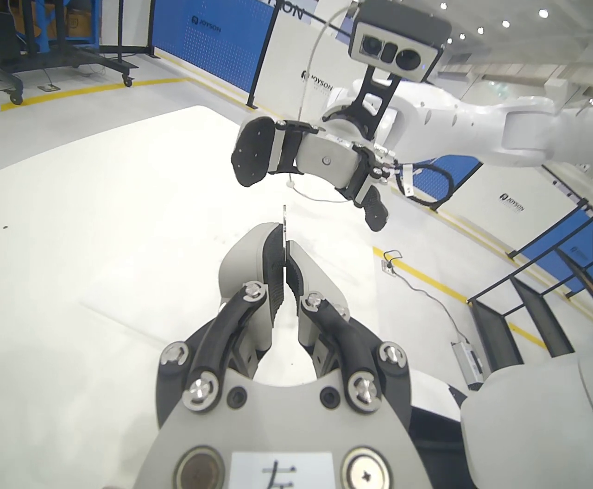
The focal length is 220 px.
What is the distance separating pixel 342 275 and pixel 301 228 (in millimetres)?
122

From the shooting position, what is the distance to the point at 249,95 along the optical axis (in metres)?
2.909

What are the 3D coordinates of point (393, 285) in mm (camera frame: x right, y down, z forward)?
(799, 309, 1659)

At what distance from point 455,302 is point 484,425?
1898 millimetres

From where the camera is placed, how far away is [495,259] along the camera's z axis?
9.795 ft

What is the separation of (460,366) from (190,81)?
3852 millimetres

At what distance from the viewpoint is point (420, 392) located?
2.397ft

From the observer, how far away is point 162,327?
0.231 metres

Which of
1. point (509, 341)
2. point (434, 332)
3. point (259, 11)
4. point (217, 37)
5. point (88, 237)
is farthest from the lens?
point (217, 37)

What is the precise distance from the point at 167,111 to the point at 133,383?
2.368 m

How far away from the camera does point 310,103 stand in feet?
9.152

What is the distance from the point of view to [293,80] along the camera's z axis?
267.9cm

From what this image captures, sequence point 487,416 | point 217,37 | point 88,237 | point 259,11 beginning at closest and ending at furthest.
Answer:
point 88,237 < point 487,416 < point 259,11 < point 217,37

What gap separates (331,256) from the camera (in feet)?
1.446

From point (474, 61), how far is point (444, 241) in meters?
4.231

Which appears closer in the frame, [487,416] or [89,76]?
[487,416]

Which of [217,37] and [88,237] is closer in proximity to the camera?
[88,237]

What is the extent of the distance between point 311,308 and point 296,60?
3.295m

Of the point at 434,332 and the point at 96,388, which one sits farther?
the point at 434,332

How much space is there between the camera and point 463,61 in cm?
400.4

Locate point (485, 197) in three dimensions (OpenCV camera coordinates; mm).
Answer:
(2731, -664, 2916)

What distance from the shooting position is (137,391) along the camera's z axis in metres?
0.189

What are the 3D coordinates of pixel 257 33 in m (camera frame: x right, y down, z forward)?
(-0.356, -2.462, 2.435)
